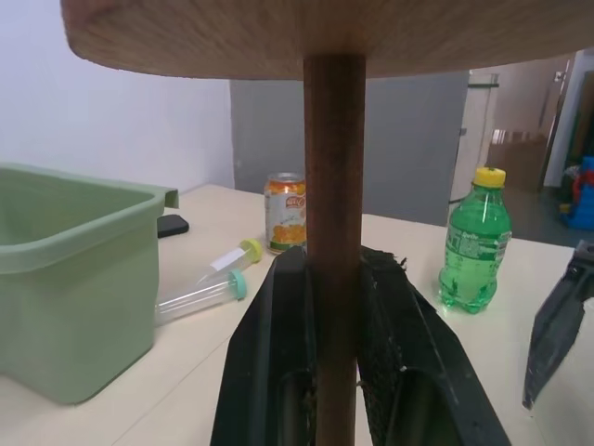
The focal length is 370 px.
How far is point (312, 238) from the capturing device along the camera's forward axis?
79 millimetres

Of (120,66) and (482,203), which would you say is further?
(482,203)

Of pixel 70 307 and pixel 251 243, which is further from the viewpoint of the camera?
pixel 251 243

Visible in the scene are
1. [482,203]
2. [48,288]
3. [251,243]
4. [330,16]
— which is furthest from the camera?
[251,243]

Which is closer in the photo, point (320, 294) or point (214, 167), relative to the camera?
point (320, 294)

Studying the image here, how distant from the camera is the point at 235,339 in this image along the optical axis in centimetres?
6.6

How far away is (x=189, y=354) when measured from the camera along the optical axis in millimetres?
335

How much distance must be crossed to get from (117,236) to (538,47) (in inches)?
10.43

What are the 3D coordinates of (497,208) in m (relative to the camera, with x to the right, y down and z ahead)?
(0.199, -0.016, 0.362)

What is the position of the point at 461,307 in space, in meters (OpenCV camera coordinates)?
(0.182, 0.091, 0.403)

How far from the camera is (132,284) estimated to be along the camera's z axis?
0.29 m

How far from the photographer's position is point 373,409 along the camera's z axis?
0.07m

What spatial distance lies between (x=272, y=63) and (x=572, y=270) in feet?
0.61

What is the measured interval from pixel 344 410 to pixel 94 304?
0.768 ft

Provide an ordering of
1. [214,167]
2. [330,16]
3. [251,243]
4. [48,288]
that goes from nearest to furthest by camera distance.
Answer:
[330,16] → [48,288] → [251,243] → [214,167]

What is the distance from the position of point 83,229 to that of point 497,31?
0.24m

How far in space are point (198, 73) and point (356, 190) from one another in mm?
50

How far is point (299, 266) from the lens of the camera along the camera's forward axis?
0.266ft

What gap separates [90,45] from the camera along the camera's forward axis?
64 millimetres

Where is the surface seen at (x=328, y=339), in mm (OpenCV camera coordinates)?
(7, 26, 82)

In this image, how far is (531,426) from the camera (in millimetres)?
272

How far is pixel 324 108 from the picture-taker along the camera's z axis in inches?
2.86

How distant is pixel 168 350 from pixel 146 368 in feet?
0.09
